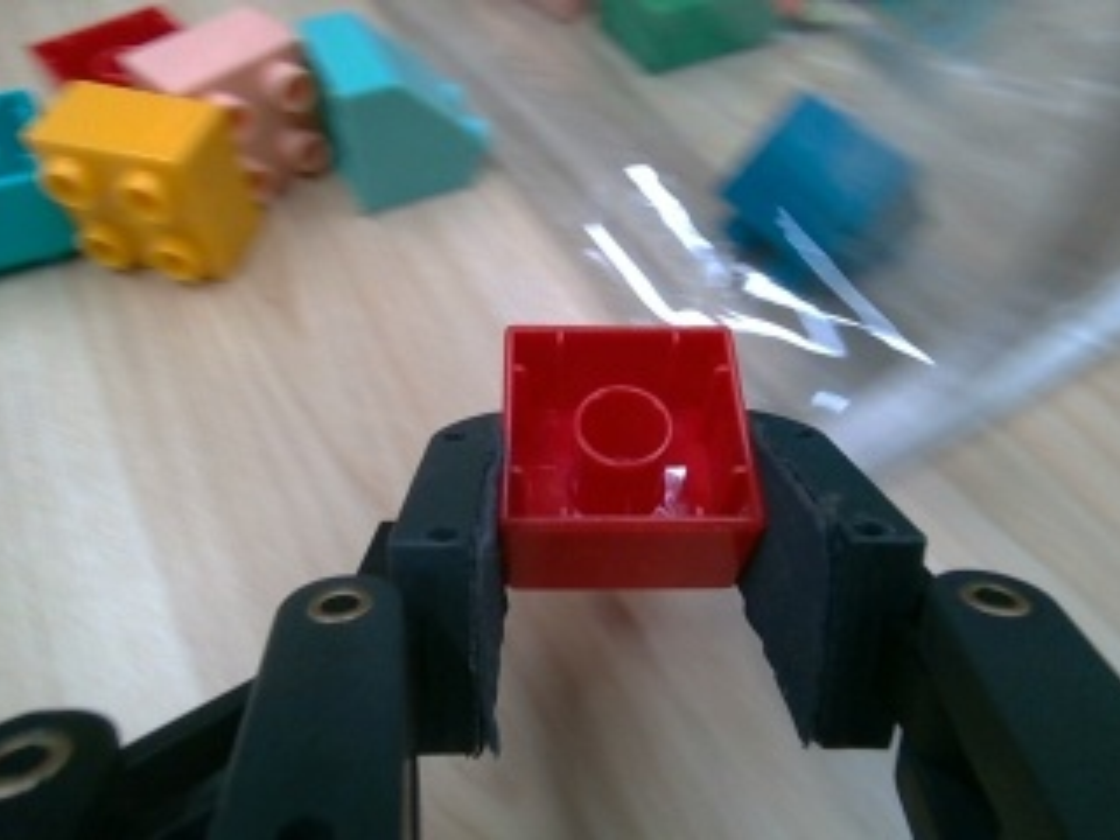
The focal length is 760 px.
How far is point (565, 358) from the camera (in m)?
0.102
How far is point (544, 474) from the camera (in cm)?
9.8
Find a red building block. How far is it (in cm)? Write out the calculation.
Position in the image: (628, 505)
Edges: (631, 330), (631, 586)
Size in the image = 586 - 330 = 256 px
Real size ~ 3.3 cm
Distance = focal length * real size / size in the image = 760 * 3.3 / 256 = 9.8 cm
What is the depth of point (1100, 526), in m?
0.141
